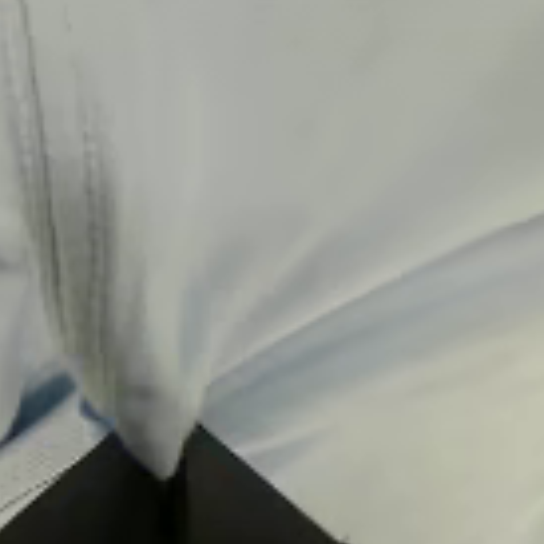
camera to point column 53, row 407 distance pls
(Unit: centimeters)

Approx. 23.2 cm.

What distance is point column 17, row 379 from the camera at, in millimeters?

Approx. 220 mm.

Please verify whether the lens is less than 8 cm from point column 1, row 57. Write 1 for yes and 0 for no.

0

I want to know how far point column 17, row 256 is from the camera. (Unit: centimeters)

Approx. 19.9 cm.

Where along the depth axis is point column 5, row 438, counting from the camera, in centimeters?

Approx. 23.0 cm.

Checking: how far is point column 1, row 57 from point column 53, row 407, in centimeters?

Approx. 9.4 cm.

